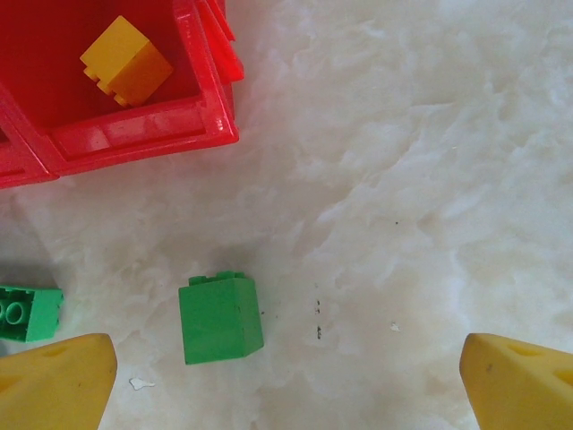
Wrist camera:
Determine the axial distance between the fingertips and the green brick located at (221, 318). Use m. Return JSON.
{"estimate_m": 0.066}
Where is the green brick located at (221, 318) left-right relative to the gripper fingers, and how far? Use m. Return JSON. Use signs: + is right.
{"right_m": -0.032}
